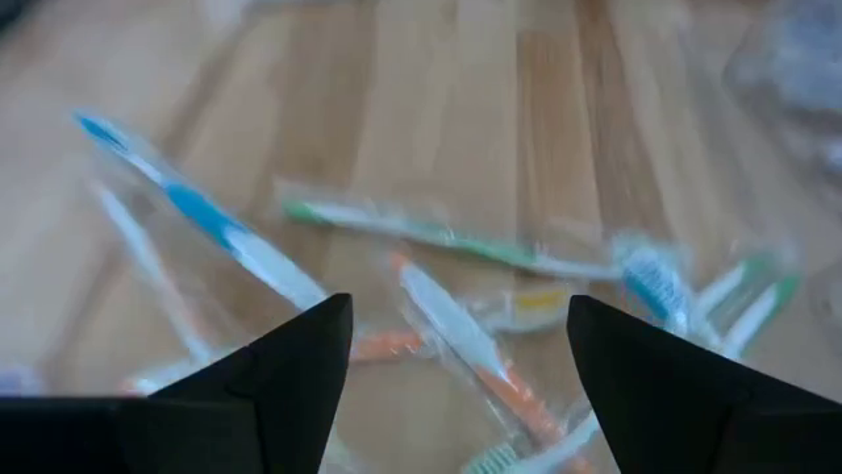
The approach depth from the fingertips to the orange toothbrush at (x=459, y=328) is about 0.06 m.
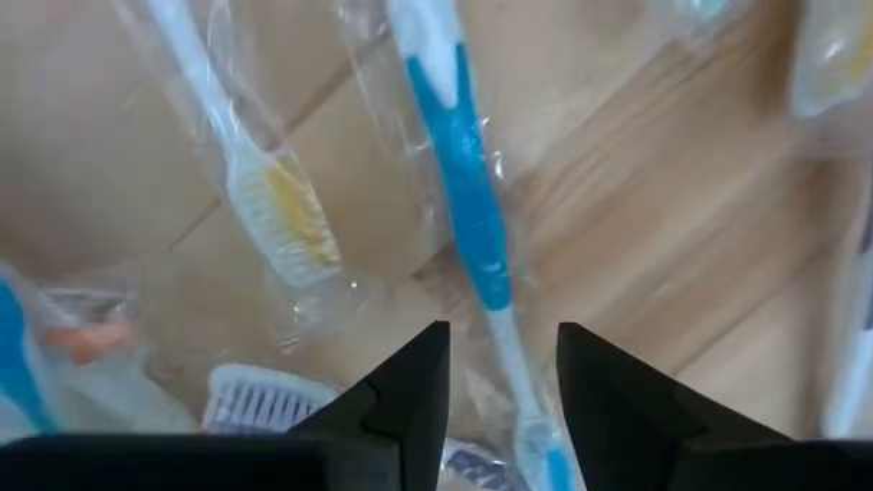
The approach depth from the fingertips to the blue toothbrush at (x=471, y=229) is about 0.01 m.
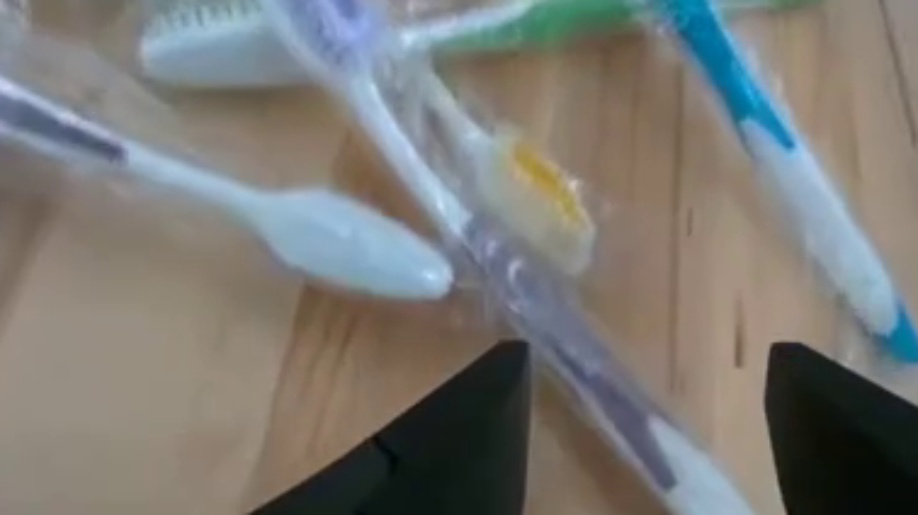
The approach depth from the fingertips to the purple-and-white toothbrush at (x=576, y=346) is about 0.04 m.
